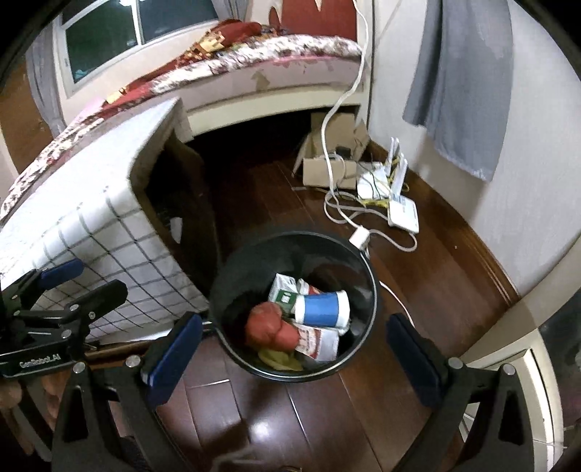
The direct distance between the surface at (220,76) and the surface at (337,166) works out to 20.4in.
Taking depth into account, the surface at (117,190) and the surface at (411,170) are 35.9in apart.
Seen from the camera, the surface at (220,76) lies at a depth of 20.9in.
Of the surface at (135,192) and the surface at (178,409), the lower depth value goes to the surface at (135,192).
Straight-line distance, the surface at (178,409) to the surface at (135,192): 19.7in.
When the surface at (174,418) and the surface at (337,166) are compared by camera distance, the farther is the surface at (337,166).
